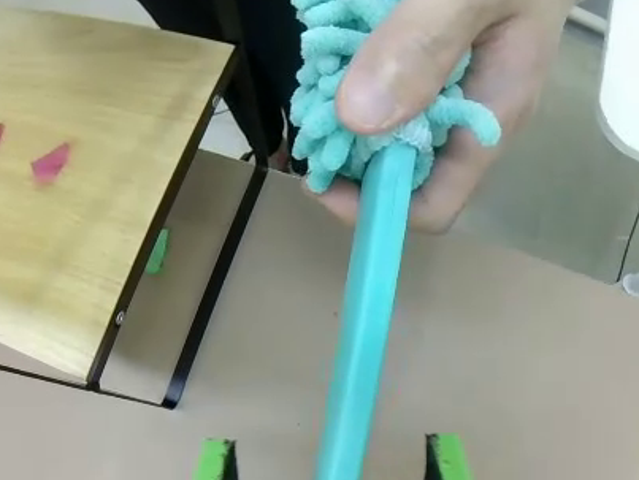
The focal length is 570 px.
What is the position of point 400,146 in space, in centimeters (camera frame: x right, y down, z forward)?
(2.4, -2.8, 16.7)

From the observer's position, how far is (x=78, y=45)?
0.32 meters

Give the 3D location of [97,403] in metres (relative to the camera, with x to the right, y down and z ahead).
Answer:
(-0.170, 0.123, 0.404)

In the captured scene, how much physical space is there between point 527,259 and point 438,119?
0.31m

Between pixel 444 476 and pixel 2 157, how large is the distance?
0.29m

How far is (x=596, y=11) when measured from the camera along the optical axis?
1.61 metres

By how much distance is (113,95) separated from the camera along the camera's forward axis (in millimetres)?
303

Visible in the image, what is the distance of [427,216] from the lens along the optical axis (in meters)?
0.18

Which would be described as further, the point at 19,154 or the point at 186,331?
the point at 186,331

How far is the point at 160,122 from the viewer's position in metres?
0.30

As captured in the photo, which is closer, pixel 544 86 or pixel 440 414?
pixel 440 414

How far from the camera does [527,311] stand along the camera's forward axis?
427 millimetres

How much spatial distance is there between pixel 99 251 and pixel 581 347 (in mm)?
359

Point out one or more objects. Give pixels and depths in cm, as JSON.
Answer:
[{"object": "duster", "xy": [348, 13], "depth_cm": 17.2}]

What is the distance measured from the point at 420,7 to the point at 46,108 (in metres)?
0.24

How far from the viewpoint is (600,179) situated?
143.3 cm

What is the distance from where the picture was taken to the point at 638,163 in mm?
1452

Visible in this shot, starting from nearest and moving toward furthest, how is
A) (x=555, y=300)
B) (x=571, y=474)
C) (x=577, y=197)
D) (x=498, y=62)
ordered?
1. (x=498, y=62)
2. (x=571, y=474)
3. (x=555, y=300)
4. (x=577, y=197)
